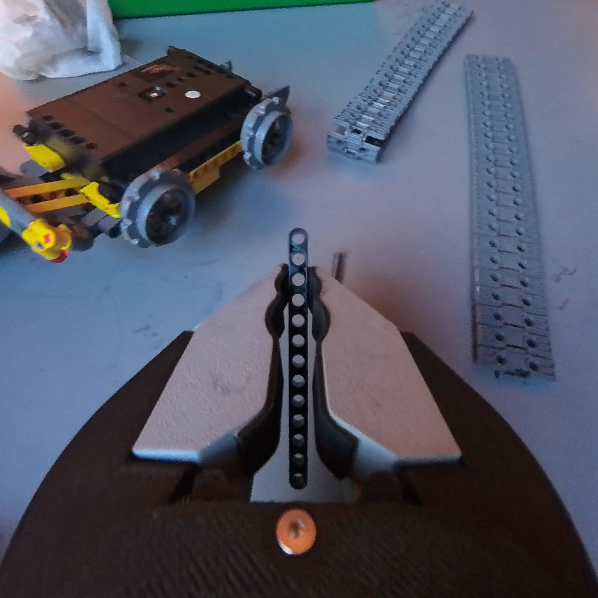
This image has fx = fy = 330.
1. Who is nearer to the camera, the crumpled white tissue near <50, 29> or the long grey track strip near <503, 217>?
the long grey track strip
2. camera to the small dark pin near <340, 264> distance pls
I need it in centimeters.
20.0 centimeters
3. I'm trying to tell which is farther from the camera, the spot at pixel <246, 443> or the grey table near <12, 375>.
the grey table near <12, 375>
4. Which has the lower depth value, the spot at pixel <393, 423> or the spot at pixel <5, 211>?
the spot at pixel <393, 423>
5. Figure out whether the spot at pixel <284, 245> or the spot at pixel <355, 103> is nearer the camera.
the spot at pixel <284, 245>
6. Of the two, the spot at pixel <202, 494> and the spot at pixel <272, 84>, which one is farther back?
the spot at pixel <272, 84>
